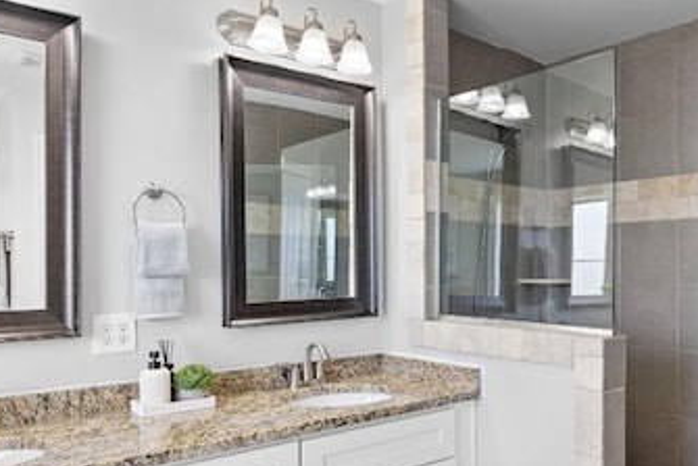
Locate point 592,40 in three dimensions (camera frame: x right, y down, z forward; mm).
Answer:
(1241, -971, 2984)

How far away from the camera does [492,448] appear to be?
206cm

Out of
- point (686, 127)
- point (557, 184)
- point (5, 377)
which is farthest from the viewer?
point (686, 127)

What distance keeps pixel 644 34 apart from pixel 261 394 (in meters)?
2.44

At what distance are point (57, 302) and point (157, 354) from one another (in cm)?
32

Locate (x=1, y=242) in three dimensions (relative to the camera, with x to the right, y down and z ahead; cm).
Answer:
(-98, 4, 191)

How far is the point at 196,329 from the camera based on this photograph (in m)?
2.20

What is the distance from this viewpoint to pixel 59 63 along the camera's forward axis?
6.56 ft

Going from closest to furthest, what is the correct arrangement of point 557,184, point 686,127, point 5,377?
point 5,377
point 557,184
point 686,127

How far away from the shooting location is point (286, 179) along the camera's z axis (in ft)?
7.87

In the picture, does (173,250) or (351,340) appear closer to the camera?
(173,250)

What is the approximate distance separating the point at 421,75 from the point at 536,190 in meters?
0.67

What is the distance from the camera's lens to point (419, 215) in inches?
98.2

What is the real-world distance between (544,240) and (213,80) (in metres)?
1.35

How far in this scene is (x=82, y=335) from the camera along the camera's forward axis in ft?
6.54

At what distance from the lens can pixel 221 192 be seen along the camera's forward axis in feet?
7.43

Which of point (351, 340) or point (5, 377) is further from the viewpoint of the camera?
point (351, 340)

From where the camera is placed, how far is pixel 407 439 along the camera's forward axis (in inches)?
77.2

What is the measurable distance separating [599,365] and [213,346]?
132 centimetres

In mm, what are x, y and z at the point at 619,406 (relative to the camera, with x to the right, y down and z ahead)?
(837, 538, 1737)

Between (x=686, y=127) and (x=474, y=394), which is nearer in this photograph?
(x=474, y=394)

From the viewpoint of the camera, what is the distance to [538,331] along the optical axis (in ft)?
6.37

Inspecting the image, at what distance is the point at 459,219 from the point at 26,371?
160cm
